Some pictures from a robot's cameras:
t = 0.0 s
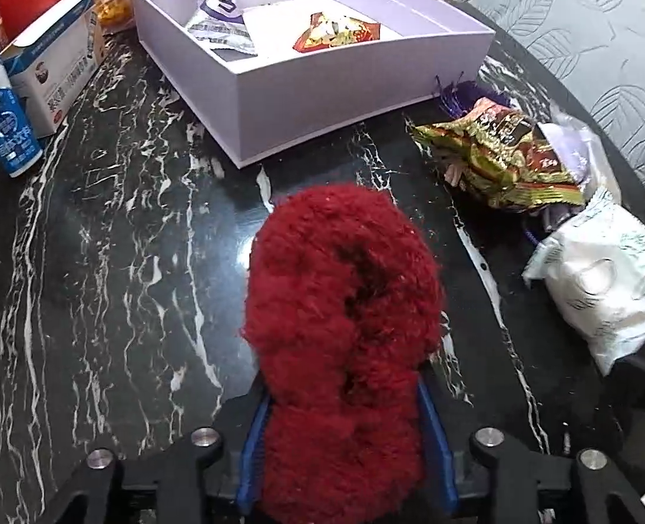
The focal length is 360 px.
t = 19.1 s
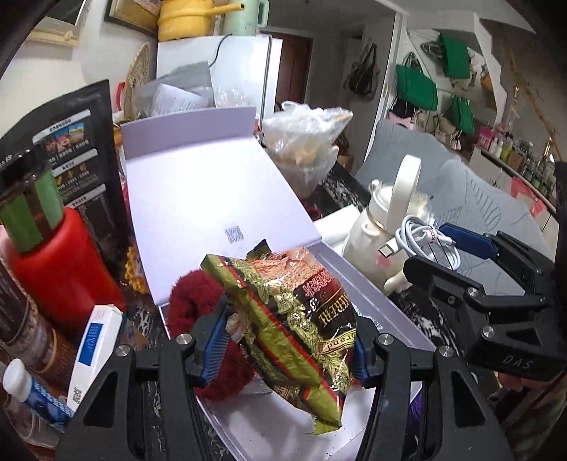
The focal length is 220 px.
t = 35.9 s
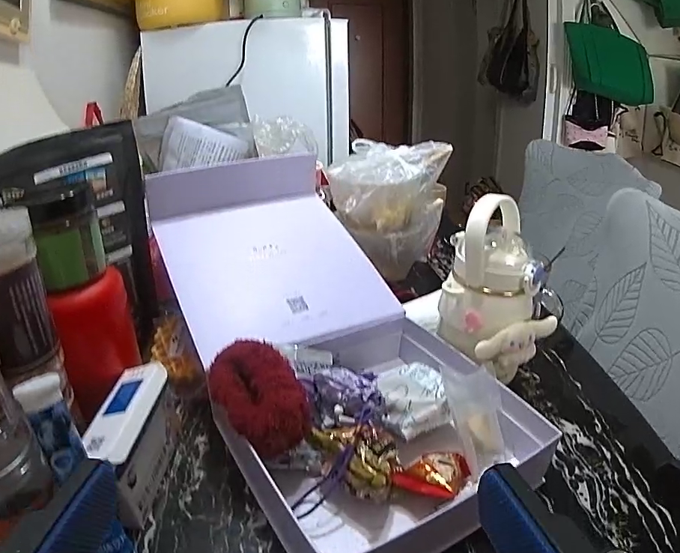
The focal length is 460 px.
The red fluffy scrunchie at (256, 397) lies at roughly 33 cm from the camera.
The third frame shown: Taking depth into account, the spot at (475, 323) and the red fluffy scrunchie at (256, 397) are 21 cm apart.
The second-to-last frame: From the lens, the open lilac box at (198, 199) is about 26 cm away.
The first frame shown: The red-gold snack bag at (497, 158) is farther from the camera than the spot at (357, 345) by 6 cm.
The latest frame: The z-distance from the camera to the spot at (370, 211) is 62 cm.
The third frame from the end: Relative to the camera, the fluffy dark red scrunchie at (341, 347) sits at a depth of 9 cm.
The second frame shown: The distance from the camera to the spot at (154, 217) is 22 cm.
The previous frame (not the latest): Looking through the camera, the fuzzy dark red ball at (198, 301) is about 15 cm away.
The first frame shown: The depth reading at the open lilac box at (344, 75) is 18 cm.
